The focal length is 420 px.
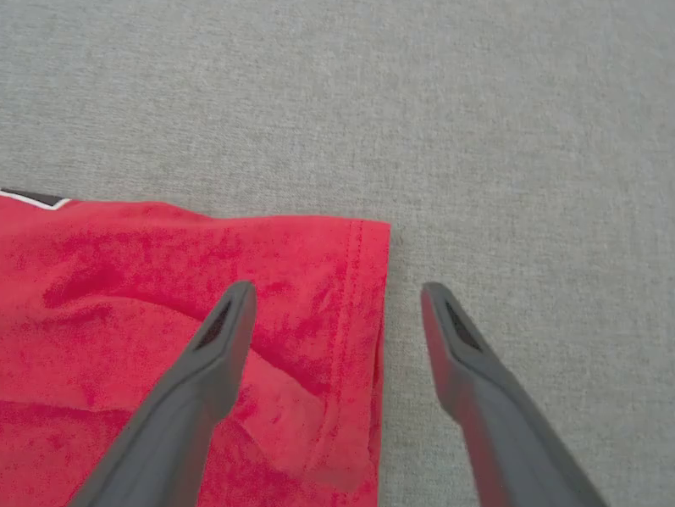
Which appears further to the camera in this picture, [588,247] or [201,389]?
[588,247]

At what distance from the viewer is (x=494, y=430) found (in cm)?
7.1

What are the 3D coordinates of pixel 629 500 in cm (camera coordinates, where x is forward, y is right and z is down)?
(17.1, 12.1, 10.2)

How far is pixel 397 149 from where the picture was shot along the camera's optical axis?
0.684 ft

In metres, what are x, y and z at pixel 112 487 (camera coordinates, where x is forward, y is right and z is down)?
(0.059, -0.031, 0.033)

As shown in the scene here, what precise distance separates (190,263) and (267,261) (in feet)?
0.108

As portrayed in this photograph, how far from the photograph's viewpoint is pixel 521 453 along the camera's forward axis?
66 millimetres

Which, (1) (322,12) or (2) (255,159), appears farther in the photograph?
(1) (322,12)

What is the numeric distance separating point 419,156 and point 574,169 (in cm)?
8.0

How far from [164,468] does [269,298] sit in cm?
11.0

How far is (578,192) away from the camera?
20.5 cm

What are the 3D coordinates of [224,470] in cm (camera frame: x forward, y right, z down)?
(17.0, -4.5, 8.7)

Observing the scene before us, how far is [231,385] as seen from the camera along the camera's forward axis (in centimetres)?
8.5

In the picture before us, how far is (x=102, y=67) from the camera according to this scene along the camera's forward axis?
0.220m

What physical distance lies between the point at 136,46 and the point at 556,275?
249 mm

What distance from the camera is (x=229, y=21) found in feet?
0.778

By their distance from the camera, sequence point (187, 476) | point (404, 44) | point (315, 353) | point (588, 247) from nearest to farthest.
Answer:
1. point (187, 476)
2. point (315, 353)
3. point (588, 247)
4. point (404, 44)

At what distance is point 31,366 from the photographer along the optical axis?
16.9cm

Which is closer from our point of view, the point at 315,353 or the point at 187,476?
the point at 187,476

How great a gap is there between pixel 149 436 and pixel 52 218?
0.510ft

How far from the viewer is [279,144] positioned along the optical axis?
20.7 cm

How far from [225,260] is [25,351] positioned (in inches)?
3.49

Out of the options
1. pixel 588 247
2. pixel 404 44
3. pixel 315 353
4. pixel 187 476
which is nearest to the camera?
pixel 187 476
